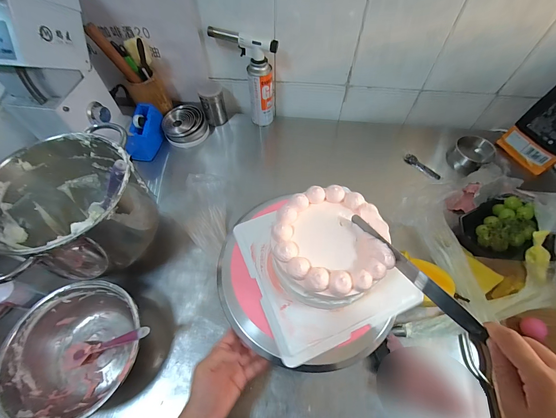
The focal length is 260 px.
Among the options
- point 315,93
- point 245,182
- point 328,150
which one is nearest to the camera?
point 315,93

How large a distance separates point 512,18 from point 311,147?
1.807ft

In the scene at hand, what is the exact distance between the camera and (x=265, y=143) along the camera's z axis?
35.75 inches

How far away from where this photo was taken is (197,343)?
1.621 feet

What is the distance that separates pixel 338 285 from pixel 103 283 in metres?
0.408

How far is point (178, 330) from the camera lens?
508mm

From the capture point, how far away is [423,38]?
603 mm

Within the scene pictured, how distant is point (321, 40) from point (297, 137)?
29.9cm

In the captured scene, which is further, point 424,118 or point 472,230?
point 424,118

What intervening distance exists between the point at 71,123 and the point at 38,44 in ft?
0.487

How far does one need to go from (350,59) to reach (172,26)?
1.479ft

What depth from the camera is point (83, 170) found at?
54.0cm

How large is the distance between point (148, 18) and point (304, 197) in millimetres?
629

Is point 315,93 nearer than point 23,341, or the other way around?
point 23,341

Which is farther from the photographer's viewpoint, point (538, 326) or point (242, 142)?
point (242, 142)

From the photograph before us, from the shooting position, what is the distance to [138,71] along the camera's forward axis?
693 millimetres

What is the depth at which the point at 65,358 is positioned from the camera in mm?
473

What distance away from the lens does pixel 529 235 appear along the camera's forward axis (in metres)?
0.540

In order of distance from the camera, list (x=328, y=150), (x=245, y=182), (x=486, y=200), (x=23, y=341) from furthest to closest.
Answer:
1. (x=245, y=182)
2. (x=328, y=150)
3. (x=486, y=200)
4. (x=23, y=341)

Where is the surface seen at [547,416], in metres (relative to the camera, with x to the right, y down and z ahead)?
(0.212, 0.164, 0.209)

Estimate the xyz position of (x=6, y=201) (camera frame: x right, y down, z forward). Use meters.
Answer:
(-0.466, -0.013, 0.454)

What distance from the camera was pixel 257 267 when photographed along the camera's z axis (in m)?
0.417

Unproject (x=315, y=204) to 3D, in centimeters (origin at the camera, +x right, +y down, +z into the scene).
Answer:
(5.4, -0.7, 37.8)
